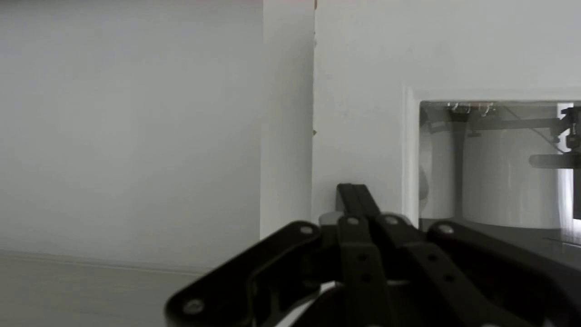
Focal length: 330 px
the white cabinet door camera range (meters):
0.179
